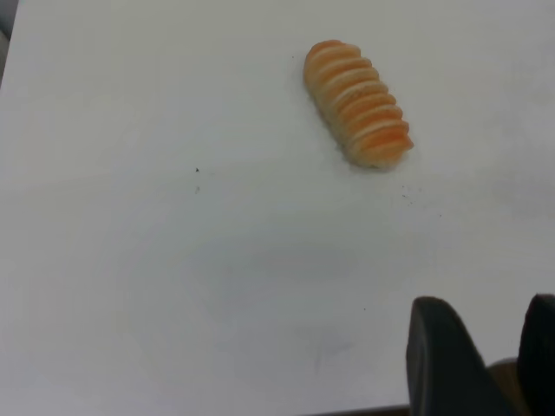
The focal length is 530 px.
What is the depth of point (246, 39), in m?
0.576
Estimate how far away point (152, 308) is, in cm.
45.1
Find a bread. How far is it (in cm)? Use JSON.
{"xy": [357, 102], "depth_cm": 45.9}
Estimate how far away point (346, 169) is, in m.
0.496
